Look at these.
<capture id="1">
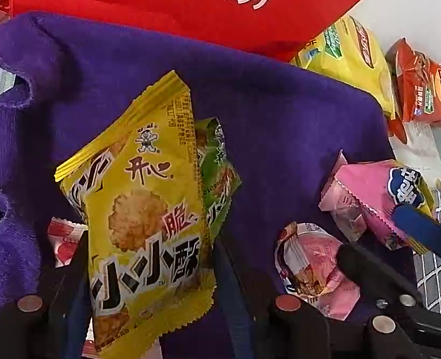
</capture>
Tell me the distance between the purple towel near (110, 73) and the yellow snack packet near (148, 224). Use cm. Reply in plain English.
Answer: ~15.2 centimeters
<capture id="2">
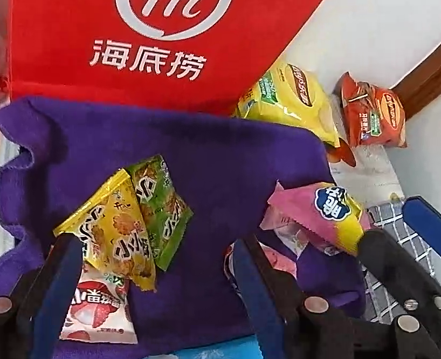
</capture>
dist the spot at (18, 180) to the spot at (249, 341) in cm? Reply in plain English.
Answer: Close to 20.2 centimeters.
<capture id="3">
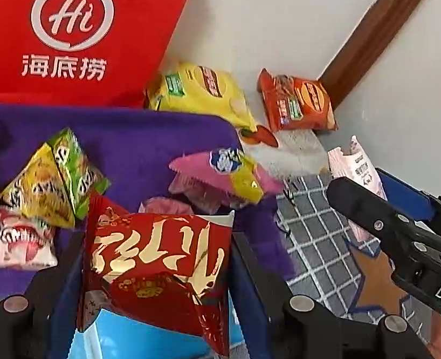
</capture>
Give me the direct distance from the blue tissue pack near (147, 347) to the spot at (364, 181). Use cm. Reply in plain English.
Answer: It comes to 19.2 centimeters.
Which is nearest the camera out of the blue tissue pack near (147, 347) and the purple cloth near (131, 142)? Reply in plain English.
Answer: The blue tissue pack, by the look of it.
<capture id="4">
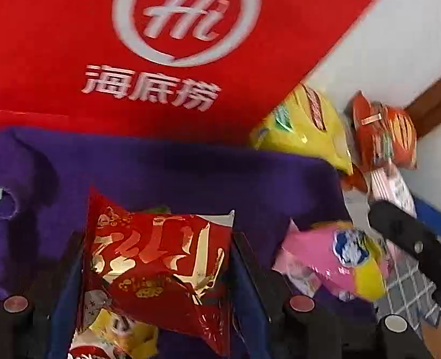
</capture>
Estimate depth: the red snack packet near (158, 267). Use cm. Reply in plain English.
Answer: It's about 9.7 centimeters away.
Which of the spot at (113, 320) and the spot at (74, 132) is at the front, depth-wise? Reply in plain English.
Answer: Should be the spot at (113, 320).
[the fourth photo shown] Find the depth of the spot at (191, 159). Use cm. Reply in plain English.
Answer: About 29.1 centimeters.
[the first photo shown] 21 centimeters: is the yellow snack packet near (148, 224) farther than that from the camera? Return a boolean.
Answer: False
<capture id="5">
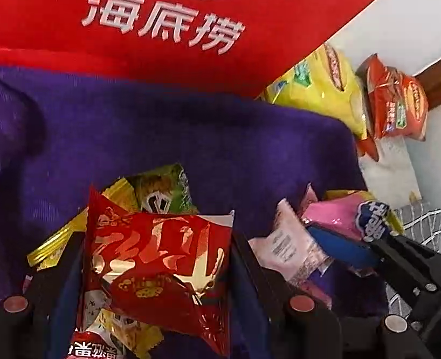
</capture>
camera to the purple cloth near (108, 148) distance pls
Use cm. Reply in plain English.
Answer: Its depth is about 21.7 centimeters.
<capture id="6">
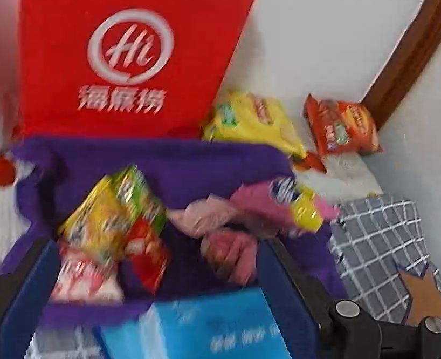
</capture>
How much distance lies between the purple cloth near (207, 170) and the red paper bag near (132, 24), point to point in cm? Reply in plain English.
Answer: Best guess: 21.6 centimeters.
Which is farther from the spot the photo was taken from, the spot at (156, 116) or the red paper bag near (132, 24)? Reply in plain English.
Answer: I think the spot at (156, 116).
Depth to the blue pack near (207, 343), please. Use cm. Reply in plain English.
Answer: Somewhere near 24.2 centimeters.
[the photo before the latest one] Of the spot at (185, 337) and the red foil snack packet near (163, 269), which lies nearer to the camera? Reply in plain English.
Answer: It looks like the red foil snack packet near (163, 269) is nearer.
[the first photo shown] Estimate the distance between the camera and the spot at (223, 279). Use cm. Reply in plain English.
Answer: Looks like 10.1 centimeters.
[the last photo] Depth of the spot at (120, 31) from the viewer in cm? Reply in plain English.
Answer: It's roughly 28.5 centimeters from the lens.
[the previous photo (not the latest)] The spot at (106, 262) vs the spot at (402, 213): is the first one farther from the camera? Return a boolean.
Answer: False
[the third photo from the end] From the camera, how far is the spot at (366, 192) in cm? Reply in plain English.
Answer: 46.5 centimeters.
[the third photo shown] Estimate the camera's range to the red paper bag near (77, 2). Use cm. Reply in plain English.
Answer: It's about 26.5 centimeters away.
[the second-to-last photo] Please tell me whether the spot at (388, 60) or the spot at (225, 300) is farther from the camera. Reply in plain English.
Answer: I'd go with the spot at (388, 60).
